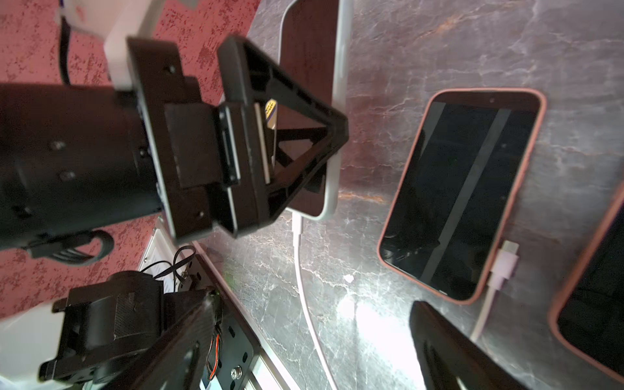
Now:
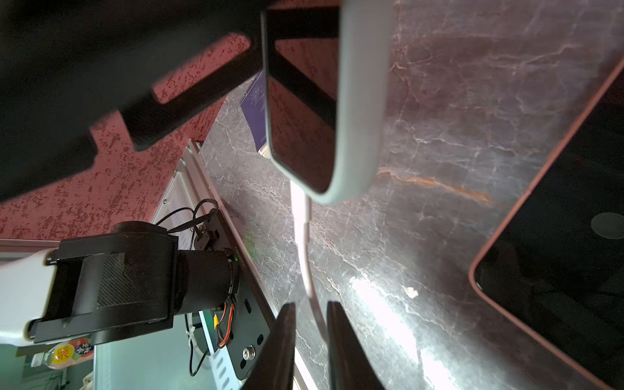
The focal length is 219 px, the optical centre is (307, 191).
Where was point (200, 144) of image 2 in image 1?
hidden
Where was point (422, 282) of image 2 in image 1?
[354, 268]
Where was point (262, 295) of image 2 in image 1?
[243, 318]
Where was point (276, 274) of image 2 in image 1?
[253, 297]
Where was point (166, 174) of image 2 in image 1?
[145, 233]
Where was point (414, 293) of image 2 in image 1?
[351, 278]
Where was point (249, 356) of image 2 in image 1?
[236, 375]
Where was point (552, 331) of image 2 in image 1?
[425, 276]
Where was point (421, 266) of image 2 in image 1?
[352, 257]
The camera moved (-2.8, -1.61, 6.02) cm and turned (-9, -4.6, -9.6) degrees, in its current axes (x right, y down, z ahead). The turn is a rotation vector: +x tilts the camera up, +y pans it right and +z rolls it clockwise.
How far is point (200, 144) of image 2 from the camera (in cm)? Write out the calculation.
Match in image 1: hidden, so can't triangulate
Depth by eye ≈ 47.6 cm
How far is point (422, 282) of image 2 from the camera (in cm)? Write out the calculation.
Match in image 1: (354, 268)
Lens distortion: small
With the camera's turn undone = (354, 268) rotated by (9, 4.6, 9.6) degrees = (360, 240)
Parallax in x = 360 - 422 = -62 px
Pixels from centre = 360 - 307 = 53 px
Depth = (focal length * move right - pixels from centre * move ahead) / parallax = (219 * (-2.8) - 53 * 6.02) / (-62) = (-613.2 - 319.06) / (-62) = -932.26 / (-62) = 15.0 cm
